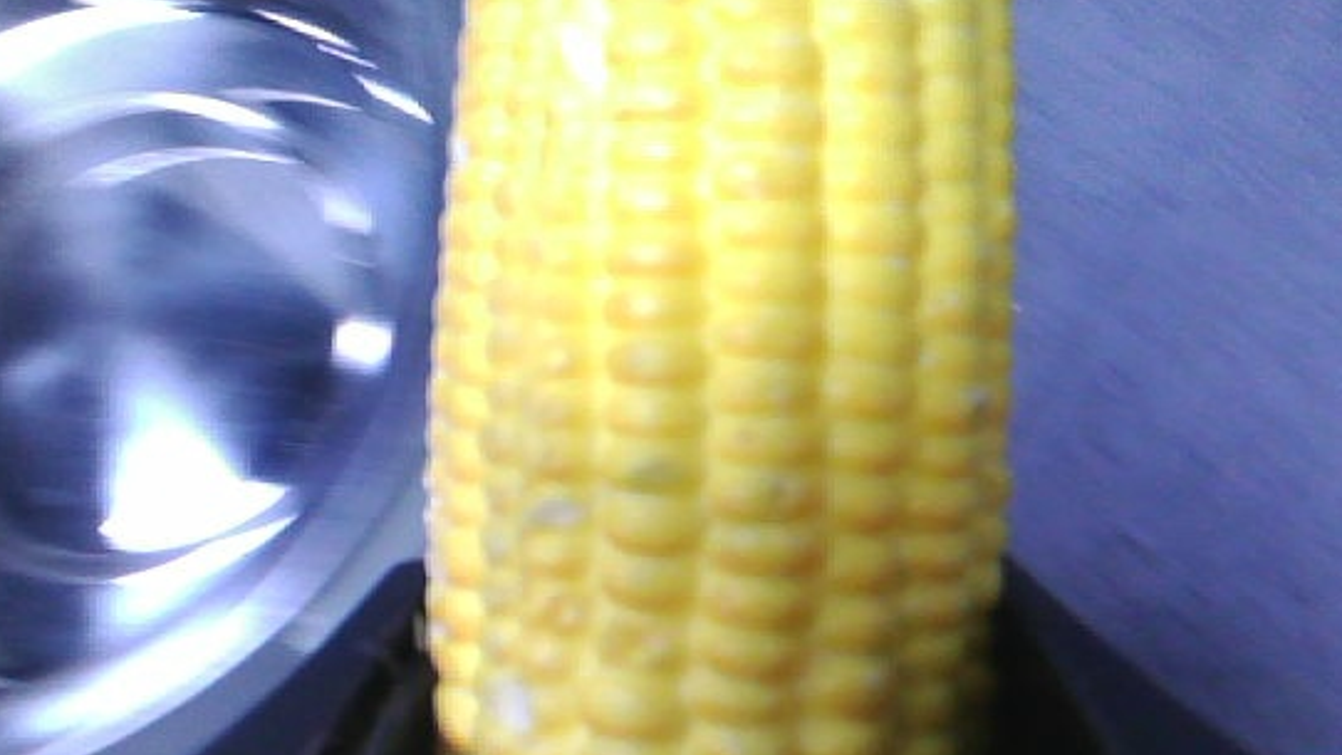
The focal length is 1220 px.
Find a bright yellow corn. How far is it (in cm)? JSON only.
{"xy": [721, 345], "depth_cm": 7.8}
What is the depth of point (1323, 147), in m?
0.359
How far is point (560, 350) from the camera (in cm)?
8.1
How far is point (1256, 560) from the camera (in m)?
0.323
